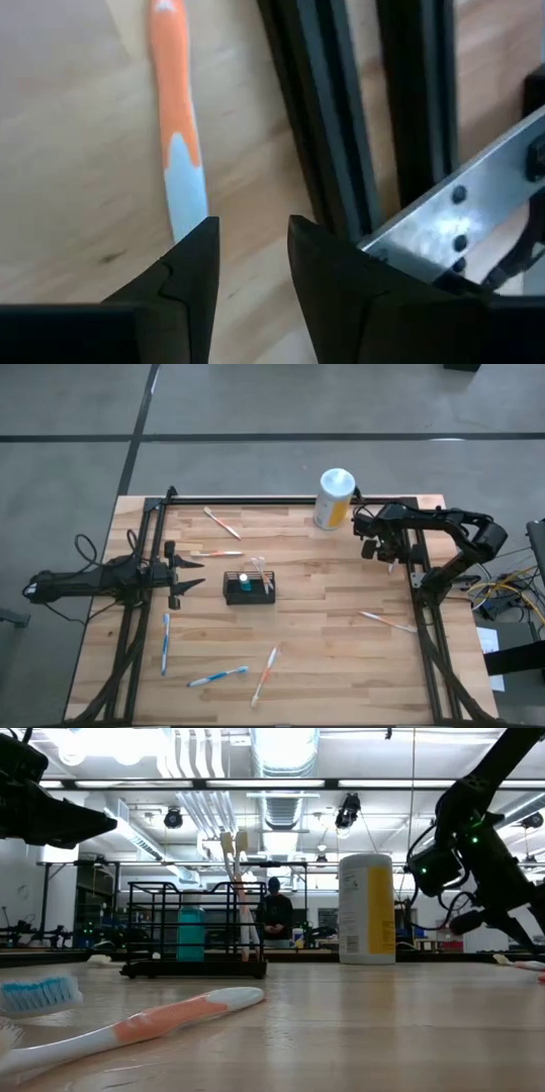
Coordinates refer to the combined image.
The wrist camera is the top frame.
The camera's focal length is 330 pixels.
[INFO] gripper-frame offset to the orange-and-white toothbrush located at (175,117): 1.1 inches left, 1.4 inches up, 0.7 inches forward
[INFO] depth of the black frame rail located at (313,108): 4.7 inches
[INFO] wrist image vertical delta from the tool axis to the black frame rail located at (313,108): 1.4 inches up
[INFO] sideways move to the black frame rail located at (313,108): 0.8 inches right
